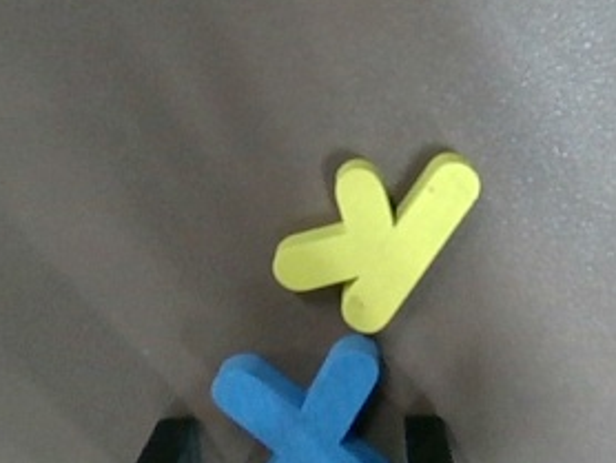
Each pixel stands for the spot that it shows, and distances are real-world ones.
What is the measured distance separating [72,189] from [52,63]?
2.1 centimetres

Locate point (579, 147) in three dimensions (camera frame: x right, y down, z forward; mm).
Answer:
(46, -14, 142)

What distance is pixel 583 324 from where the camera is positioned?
0.494ft

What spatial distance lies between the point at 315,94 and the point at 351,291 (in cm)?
3.3

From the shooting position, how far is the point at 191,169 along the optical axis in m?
0.146

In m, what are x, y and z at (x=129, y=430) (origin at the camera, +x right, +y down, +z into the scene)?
(-0.032, 0.035, 0.160)

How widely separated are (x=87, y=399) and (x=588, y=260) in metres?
0.092

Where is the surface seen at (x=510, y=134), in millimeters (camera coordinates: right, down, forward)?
(34, -16, 141)

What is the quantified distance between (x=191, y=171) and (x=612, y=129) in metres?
0.071

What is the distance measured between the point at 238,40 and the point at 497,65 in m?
0.043

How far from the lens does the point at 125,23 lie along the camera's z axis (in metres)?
0.139

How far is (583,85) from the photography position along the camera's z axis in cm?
13.9

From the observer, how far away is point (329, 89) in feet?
0.462

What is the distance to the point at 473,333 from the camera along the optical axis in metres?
0.152

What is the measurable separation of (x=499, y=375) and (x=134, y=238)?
0.069 m

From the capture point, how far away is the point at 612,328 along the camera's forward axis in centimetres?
15.1

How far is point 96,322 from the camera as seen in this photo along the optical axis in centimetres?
15.4

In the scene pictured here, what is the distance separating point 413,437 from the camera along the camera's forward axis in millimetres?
151
